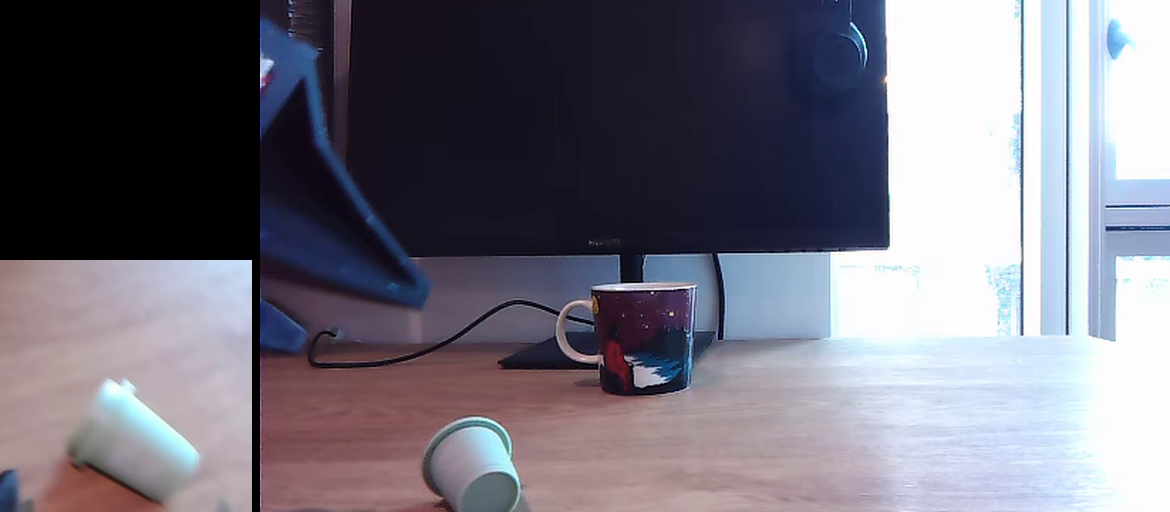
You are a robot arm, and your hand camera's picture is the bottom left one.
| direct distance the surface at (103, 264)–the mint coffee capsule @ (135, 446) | 118 mm |
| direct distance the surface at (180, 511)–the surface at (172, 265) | 134 mm |
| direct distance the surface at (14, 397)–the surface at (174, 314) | 91 mm |
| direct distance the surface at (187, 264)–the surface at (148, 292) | 33 mm |
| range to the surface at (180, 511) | 219 mm |
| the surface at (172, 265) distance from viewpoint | 292 mm |
